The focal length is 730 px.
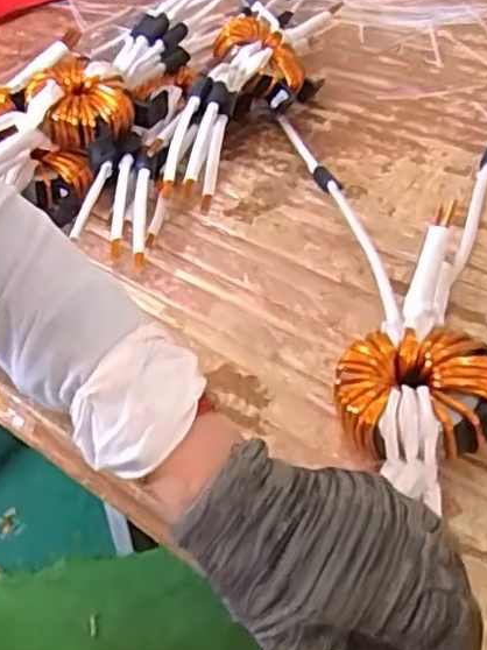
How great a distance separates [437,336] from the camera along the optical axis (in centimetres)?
44.5

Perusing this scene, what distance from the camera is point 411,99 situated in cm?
74.4

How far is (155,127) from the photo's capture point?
63.0 cm

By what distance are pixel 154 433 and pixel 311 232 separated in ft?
1.038

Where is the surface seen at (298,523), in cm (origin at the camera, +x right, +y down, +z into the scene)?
(2.1, 7.9, 30.8)

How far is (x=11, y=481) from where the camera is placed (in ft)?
4.235

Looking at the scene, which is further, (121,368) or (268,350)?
(268,350)

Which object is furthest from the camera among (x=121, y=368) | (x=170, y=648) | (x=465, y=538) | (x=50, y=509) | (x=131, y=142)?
(x=50, y=509)

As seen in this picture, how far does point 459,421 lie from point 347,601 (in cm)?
14.8

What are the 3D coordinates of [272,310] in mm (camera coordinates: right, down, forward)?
(20, -11, 535)

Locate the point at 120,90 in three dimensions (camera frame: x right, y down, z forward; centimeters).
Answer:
(-10.4, -19.9, 60.0)

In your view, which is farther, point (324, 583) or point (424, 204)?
point (424, 204)

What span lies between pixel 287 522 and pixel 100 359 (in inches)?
4.12

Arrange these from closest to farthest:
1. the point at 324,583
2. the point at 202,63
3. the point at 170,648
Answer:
the point at 324,583
the point at 170,648
the point at 202,63

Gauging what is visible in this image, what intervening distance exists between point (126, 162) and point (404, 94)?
12.69 inches

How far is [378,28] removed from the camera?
878 millimetres

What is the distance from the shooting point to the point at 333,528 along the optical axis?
30.6 centimetres

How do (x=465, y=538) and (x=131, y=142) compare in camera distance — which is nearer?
(x=465, y=538)

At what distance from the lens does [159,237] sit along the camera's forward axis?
593 millimetres

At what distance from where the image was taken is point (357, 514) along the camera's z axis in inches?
12.39

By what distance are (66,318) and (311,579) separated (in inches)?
5.93

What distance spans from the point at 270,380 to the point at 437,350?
0.357ft

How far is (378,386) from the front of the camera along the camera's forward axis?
1.418ft
